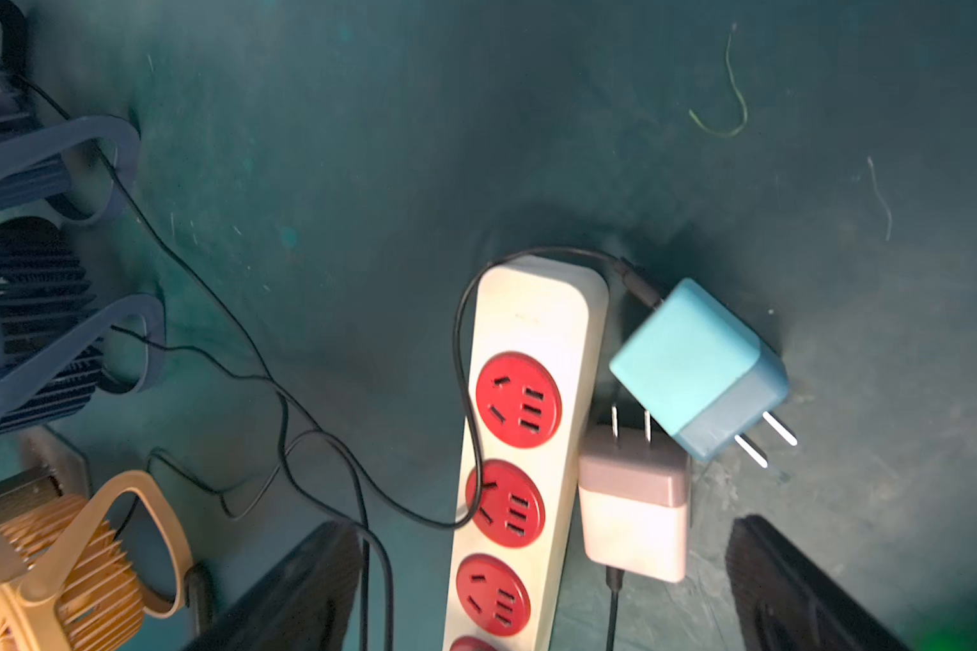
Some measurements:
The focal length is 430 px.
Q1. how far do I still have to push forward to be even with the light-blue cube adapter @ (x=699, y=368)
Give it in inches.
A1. 2.3 in

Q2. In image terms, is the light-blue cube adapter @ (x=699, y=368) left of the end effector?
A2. no

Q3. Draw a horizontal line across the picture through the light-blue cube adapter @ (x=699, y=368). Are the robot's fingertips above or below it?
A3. below

